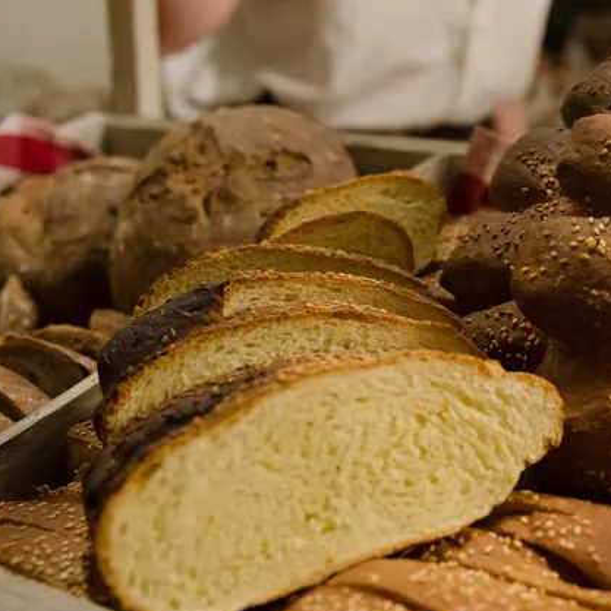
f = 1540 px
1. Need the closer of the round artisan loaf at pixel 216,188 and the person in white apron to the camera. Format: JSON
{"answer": "round artisan loaf"}
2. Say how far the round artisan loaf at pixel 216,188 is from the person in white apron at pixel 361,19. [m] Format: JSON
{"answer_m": 0.60}
